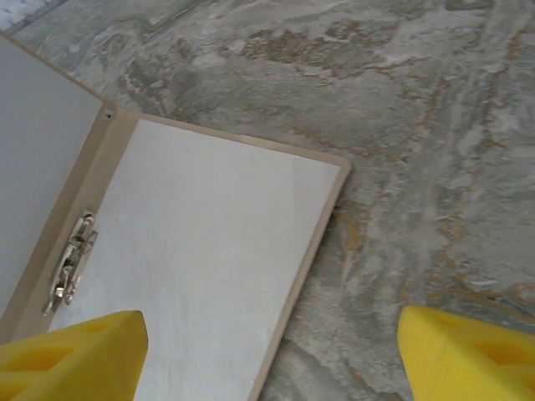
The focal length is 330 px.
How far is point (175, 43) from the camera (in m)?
0.318
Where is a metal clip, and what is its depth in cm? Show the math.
Location: (69, 269)
Edges: (55, 304), (91, 212)
Apparent span = sqrt((91 - 55)**2 + (304 - 212)**2) = 99 px
Real span ~ 9.1 cm
Depth = focal length * real span / apparent span = 330 * 9.1 / 99 = 30.3 cm
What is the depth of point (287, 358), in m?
0.183
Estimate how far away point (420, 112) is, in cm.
18.2
